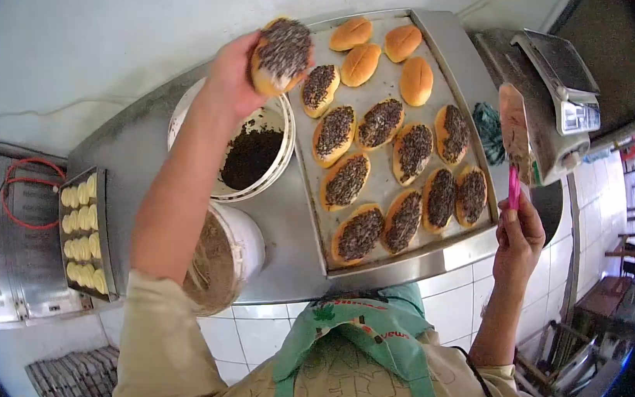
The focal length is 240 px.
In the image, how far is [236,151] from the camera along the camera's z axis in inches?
20.22

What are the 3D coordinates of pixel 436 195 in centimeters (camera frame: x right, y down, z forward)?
(23.4, -0.2, 42.5)

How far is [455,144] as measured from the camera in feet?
1.391

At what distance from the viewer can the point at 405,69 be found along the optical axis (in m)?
0.458

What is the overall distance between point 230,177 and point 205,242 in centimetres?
17.0

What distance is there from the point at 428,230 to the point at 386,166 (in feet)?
0.520

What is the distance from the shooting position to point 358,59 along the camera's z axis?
18.14 inches

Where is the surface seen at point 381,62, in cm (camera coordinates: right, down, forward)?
(16.0, -32.3, 49.2)

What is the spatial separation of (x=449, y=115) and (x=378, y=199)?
240mm

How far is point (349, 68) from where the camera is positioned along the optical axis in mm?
470

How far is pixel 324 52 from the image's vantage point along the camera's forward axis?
0.522m

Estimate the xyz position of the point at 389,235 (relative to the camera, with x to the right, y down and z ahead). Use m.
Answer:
(0.136, 0.070, 0.432)

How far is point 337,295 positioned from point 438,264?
9.12 inches

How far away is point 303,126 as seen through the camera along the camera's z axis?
511 millimetres

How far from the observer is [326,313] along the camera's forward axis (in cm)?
38.0

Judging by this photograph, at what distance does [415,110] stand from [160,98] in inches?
29.36

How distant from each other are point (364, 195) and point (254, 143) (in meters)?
0.267

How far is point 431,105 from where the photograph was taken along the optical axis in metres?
0.479
